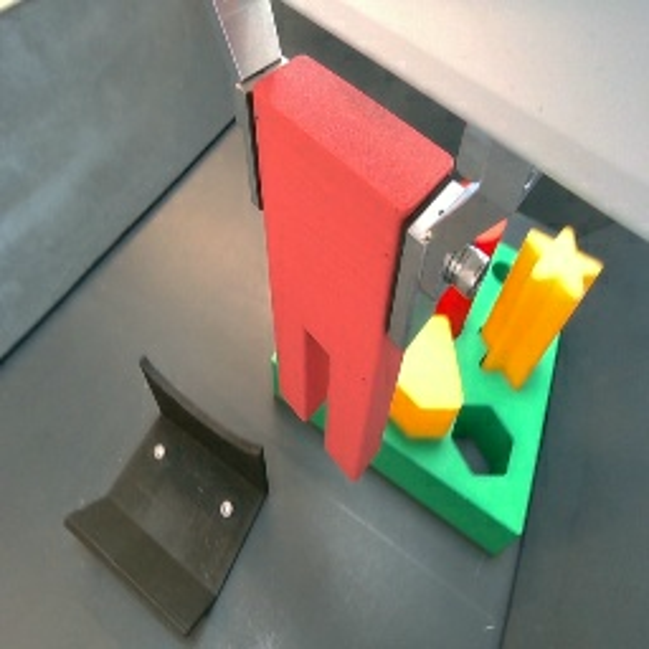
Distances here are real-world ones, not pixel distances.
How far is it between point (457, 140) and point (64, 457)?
0.531 metres

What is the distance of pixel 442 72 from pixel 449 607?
334mm

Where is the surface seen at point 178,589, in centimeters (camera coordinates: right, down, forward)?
(-10.5, 15.2, 29.9)

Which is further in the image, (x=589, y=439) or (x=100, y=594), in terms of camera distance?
(x=589, y=439)

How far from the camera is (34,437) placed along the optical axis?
0.369m

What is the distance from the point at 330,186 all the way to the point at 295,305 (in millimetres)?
64

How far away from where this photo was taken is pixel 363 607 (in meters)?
0.317

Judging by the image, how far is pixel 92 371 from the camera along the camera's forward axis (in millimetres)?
402

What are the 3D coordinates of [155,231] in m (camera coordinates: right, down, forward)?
(-0.202, -0.087, 0.493)

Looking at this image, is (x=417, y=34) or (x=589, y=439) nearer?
(x=417, y=34)

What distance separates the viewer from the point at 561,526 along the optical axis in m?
0.324

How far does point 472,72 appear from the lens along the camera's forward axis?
0.225 ft

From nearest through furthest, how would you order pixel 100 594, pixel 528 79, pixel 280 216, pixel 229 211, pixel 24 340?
1. pixel 528 79
2. pixel 280 216
3. pixel 100 594
4. pixel 24 340
5. pixel 229 211

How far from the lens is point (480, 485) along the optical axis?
31.5 centimetres

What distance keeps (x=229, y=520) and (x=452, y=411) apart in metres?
0.196

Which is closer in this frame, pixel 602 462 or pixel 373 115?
pixel 373 115

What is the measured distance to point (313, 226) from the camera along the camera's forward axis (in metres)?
0.136

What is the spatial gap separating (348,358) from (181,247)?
0.377 m

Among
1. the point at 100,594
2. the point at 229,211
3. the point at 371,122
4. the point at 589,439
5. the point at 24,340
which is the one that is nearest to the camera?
the point at 371,122

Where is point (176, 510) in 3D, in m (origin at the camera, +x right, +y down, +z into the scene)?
(-0.121, 0.120, 0.338)

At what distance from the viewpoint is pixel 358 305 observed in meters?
0.138

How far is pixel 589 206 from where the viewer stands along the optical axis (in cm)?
49.0

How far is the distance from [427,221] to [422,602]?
29.5 centimetres
